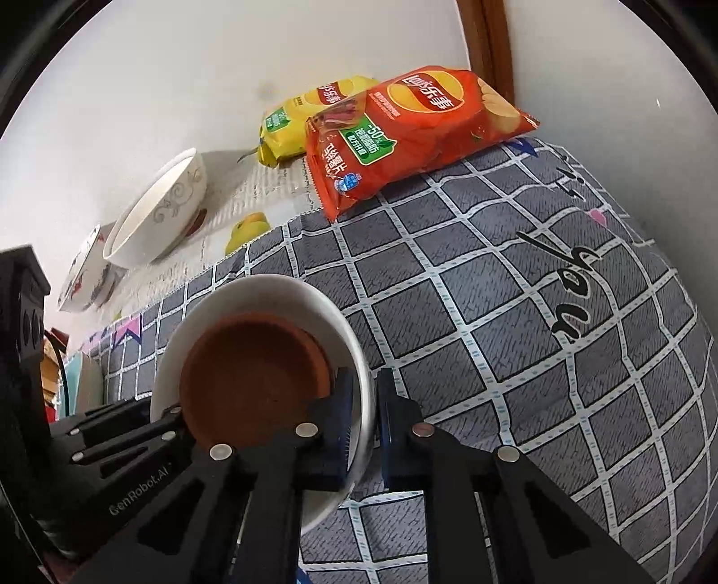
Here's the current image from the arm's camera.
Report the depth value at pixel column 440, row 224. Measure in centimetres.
roughly 18.2cm
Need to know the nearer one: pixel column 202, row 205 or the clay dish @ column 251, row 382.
the clay dish @ column 251, row 382
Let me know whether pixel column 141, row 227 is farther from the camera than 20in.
no
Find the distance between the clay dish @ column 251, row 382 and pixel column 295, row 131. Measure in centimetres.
roughly 25.7cm
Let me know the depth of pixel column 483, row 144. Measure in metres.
roughly 0.182m
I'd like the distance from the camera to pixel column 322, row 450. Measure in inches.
roughly 2.8in
